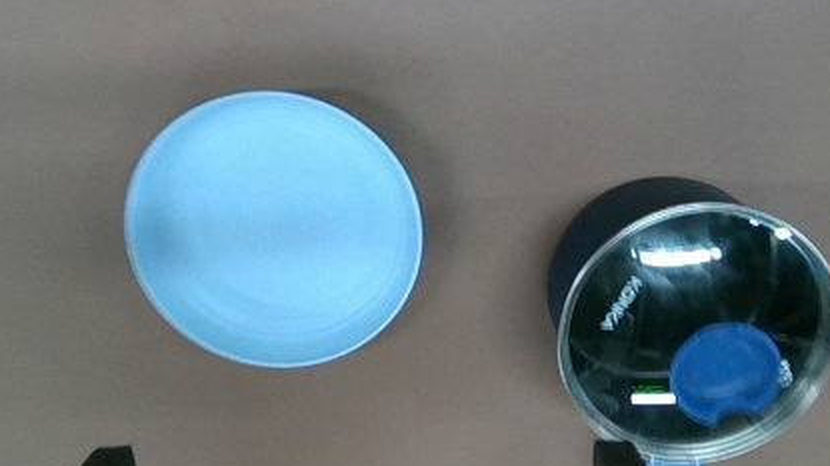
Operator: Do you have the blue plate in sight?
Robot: yes
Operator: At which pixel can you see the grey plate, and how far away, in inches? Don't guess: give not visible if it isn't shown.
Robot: not visible
